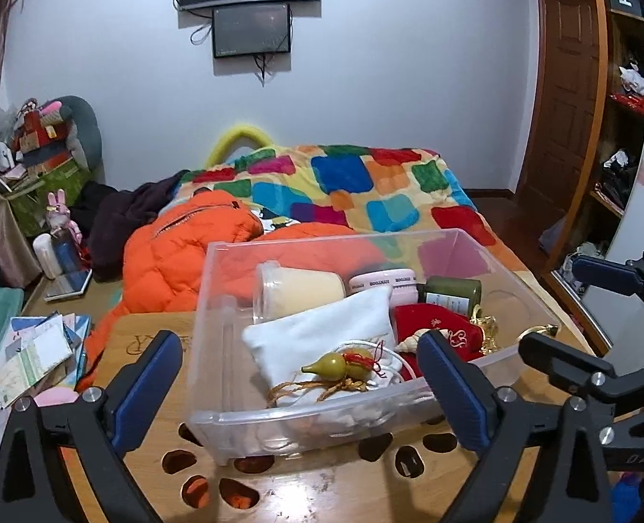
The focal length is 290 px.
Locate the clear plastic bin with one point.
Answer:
(224, 324)

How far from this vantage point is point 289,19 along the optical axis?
1.076 m

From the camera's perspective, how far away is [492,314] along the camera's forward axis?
0.245m

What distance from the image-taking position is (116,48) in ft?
3.125

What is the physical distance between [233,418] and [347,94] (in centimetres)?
171.5

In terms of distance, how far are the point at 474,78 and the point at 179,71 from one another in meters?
1.868

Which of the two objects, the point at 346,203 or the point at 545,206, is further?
the point at 545,206

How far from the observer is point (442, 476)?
0.482 feet

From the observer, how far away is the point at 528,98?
1.598 meters

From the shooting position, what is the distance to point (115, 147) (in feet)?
4.260

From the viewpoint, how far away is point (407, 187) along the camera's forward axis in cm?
74.9

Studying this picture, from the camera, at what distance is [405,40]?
130.2 cm

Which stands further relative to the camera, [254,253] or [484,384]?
[254,253]

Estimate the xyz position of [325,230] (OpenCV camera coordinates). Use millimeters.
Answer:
(6, -48, 445)

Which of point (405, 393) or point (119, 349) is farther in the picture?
point (119, 349)

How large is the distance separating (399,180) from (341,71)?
1.042 metres

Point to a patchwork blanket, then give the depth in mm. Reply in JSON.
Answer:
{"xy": [361, 187], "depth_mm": 773}

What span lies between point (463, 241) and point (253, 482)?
0.288m

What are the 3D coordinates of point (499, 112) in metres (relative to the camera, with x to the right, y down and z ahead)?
(1.377, -1.105, 1.691)
